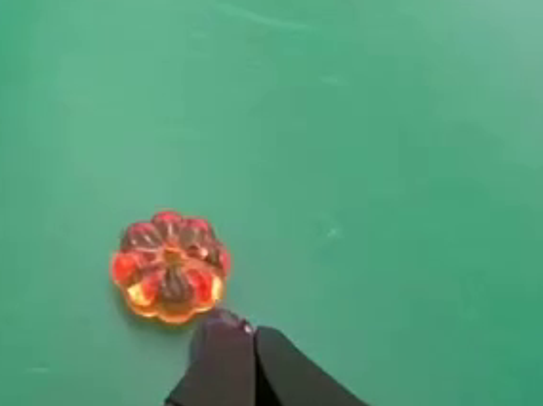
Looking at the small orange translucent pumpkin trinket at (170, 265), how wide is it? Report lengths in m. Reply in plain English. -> A grasp on the small orange translucent pumpkin trinket at (170, 265) requires a jaw opening of about 0.024 metres.
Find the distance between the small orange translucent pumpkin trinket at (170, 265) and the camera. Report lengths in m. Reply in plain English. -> Measured from the camera, the small orange translucent pumpkin trinket at (170, 265) is 0.133 metres away.
